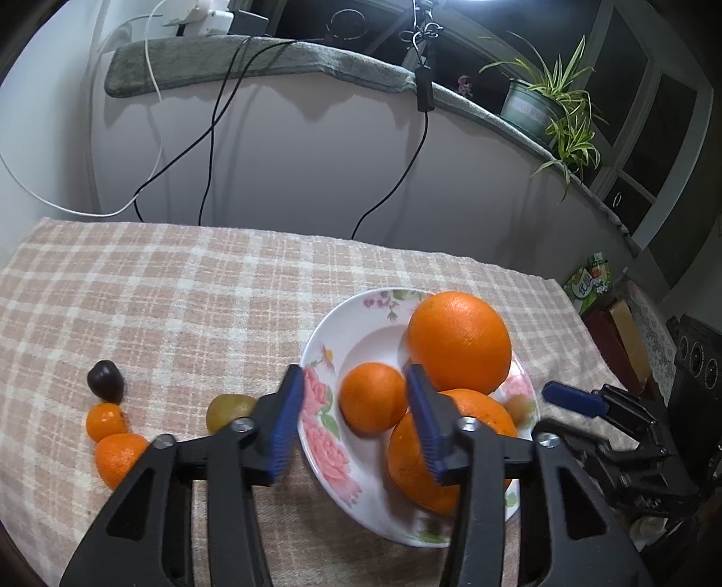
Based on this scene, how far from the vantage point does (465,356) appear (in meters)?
0.148

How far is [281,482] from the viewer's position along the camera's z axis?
12.3 cm

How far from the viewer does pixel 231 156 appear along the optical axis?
12.93 inches

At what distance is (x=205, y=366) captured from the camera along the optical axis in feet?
0.501

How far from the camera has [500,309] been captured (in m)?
0.299

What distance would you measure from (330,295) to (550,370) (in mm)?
250

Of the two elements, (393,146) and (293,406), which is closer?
(293,406)

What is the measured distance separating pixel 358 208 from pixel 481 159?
22.8cm

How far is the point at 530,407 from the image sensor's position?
0.554 feet

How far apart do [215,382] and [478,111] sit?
1.514ft

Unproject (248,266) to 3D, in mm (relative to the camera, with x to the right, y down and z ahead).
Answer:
(-91, -27, 221)

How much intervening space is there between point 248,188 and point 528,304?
43.9 cm

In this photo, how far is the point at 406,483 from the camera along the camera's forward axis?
4.34 inches

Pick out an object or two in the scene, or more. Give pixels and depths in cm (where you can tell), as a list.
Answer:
- plate (325, 455): 11.6 cm
- wall (294, 149): 34.1 cm
- mandarin (373, 398): 13.8 cm
- lamp (455, 2)

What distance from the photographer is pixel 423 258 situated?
1.031 ft

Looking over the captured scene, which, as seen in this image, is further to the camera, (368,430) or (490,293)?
(490,293)

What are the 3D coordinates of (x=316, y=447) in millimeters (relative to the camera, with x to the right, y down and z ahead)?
(-19, 69, 116)

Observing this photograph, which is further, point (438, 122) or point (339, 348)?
point (438, 122)
